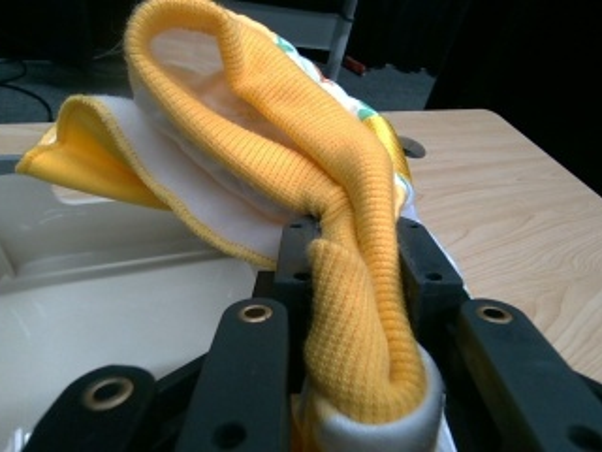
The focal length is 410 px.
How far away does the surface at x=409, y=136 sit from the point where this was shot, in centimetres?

Roughly 55.4 cm from the viewpoint.

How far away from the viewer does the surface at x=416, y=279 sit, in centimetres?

Close to 7.8 cm.

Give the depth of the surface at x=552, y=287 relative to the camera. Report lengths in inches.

Roughly 15.9 in.

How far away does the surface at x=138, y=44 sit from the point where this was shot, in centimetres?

Estimated at 10.7 cm.

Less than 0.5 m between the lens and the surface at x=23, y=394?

Yes

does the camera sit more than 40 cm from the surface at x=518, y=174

Yes

